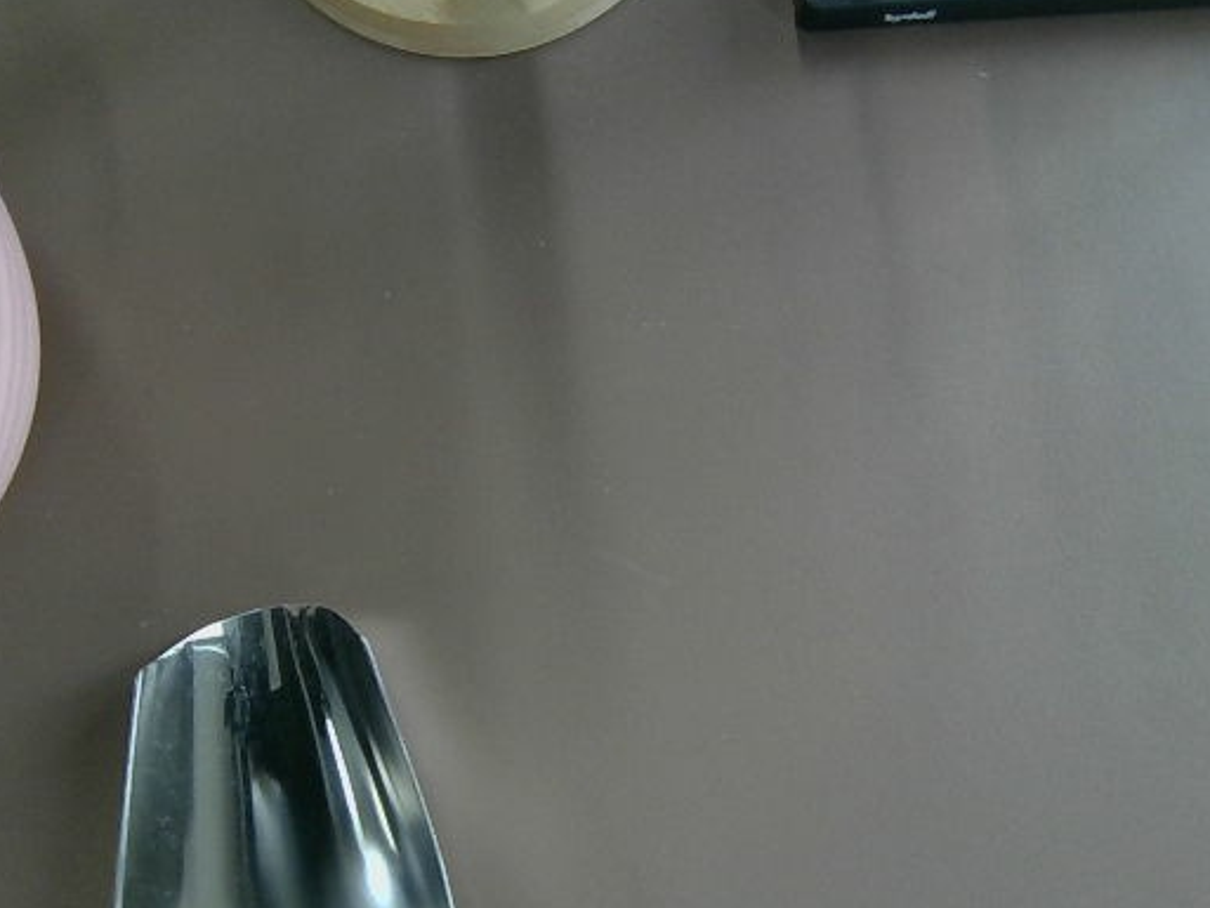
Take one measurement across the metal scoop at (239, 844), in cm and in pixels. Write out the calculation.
Physical span ≈ 8.9 cm
Edges: (121, 844), (435, 844)
Apparent span = 435 - 121 = 314 px
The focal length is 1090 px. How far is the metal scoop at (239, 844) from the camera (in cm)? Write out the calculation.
Depth = focal length · physical span / apparent span = 1090 · 8.9 / 314 = 30.9 cm
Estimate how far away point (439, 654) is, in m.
0.339
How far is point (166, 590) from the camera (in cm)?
33.8
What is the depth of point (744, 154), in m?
0.339
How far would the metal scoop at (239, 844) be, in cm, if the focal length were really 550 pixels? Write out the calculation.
Depth = focal length · physical span / apparent span = 550 · 8.9 / 314 = 15.6 cm
